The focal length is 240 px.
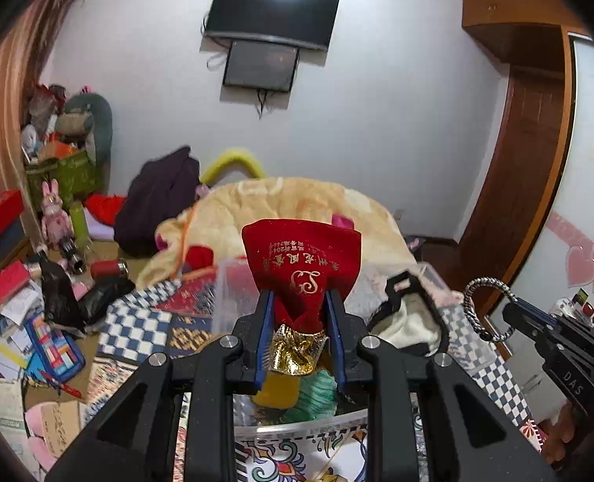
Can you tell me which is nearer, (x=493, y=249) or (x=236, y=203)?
(x=236, y=203)

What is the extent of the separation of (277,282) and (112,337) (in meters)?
0.225

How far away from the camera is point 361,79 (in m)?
1.234

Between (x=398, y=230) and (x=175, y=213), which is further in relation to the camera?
(x=398, y=230)

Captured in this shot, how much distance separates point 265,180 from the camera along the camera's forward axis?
80.2 cm

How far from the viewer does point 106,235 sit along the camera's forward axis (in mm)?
706

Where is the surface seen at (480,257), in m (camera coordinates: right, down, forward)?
(1.698, 0.159, 1.753)

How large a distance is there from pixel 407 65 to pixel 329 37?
0.596 m

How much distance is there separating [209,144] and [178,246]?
1021mm

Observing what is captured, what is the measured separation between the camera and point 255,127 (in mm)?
1324

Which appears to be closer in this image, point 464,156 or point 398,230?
point 398,230

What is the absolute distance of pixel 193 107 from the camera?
1180 millimetres

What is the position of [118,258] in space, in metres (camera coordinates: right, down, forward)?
(-0.614, 0.062, 0.655)

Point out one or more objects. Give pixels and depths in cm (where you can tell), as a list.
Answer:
- clear plastic bin [301, 421]
- red velvet pouch [301, 261]: 12.1 cm

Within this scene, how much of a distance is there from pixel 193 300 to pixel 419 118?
1796 millimetres

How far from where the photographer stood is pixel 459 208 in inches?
76.00

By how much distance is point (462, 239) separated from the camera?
2.013m

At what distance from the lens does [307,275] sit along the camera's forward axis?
116 mm
